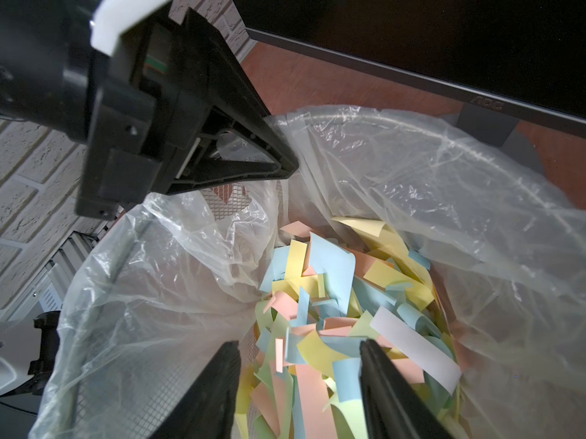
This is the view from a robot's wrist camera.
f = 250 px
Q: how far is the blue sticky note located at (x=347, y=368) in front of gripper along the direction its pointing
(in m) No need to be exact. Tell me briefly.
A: Still 0.04 m.
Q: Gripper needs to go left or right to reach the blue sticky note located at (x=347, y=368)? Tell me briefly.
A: Going by the photo, right.
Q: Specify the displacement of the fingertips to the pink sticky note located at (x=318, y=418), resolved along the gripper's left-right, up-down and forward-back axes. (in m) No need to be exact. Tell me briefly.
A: 0.01 m right, 0.09 m down and 0.02 m forward.
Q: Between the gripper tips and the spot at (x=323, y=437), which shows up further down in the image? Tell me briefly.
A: In the image, the spot at (x=323, y=437) appears further down.
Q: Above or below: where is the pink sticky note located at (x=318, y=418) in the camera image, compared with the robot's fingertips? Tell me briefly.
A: The pink sticky note located at (x=318, y=418) appears below the robot's fingertips in the camera image.
